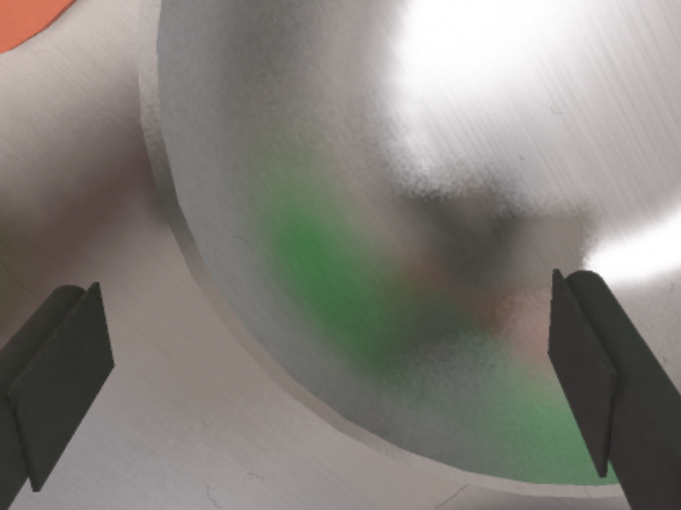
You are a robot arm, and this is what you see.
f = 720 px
Operator: Straight-line distance, the bowl at x=531, y=116 to the spot at x=31, y=228, in cm?
Robot: I get 10.8 cm.
Operator: Looking at this photo, what's the depth of the bowl at x=531, y=116, in cm?
Robot: 13.9 cm from the camera.
Operator: Which object, the spot at x=188, y=168 or the spot at x=157, y=243, has more distance to the camera?
Robot: I think the spot at x=157, y=243.
Operator: Depth to the spot at x=139, y=491, please. I need it in cm.
Robot: About 18.9 cm.
Operator: camera distance: the spot at x=127, y=202 less than the spot at x=323, y=4? Write 1 for yes and 0 for no.
Robot: 0
